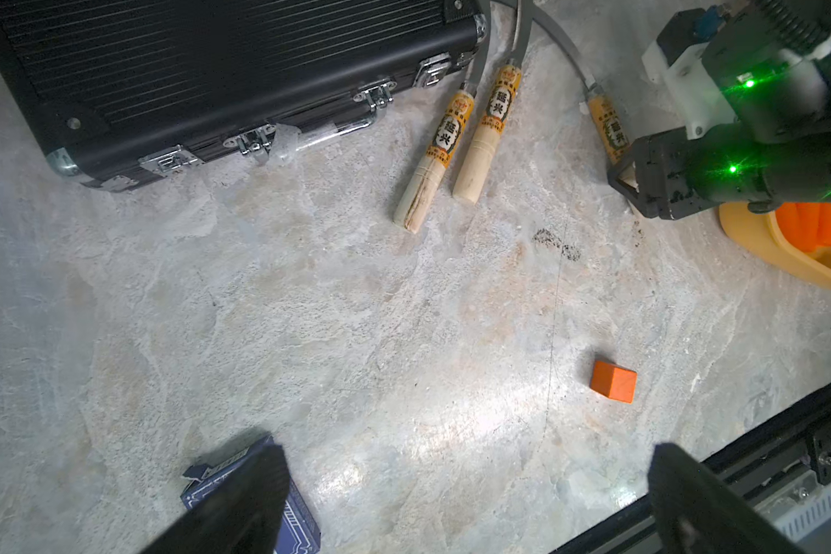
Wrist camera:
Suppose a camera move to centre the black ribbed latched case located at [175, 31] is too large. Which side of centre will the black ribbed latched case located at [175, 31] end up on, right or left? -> right
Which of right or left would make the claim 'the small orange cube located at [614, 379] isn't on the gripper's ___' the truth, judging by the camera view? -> left
